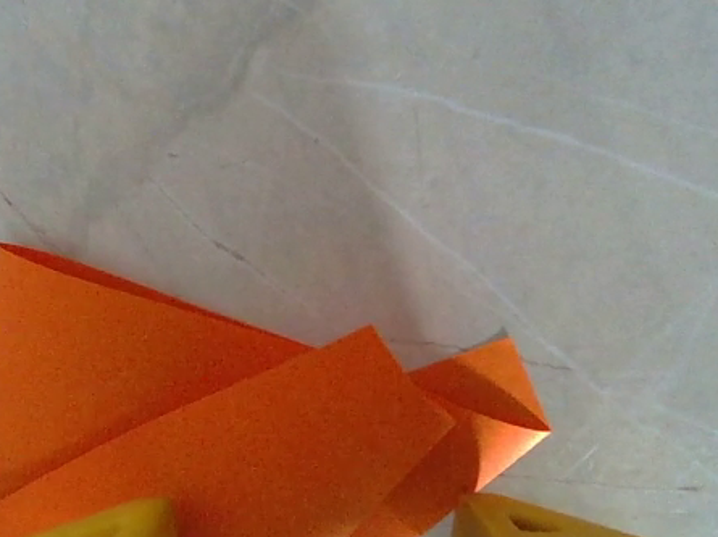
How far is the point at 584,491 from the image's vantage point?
0.089 meters

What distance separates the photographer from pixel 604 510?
0.293ft

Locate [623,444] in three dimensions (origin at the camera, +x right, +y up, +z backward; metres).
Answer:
(0.035, -0.023, -0.086)

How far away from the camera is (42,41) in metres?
0.082

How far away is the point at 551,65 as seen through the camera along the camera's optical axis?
2.92 inches

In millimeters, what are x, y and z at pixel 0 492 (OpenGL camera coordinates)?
(-62, -39, -103)

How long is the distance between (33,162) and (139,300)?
0.082 feet

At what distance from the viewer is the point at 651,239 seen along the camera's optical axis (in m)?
0.078

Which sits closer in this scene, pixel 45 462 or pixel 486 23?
pixel 486 23

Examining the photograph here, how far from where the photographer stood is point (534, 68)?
0.244 ft

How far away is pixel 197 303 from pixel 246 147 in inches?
0.93

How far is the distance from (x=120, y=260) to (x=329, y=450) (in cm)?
4.0

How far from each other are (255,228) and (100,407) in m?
0.038

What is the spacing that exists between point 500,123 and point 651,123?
0.016 metres

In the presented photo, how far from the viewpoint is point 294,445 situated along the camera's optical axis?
8.5 centimetres

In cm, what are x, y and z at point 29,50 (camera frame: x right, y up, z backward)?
(-4.4, 2.9, -8.2)

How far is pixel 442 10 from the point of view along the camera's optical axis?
0.243 feet

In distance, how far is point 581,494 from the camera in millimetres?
89
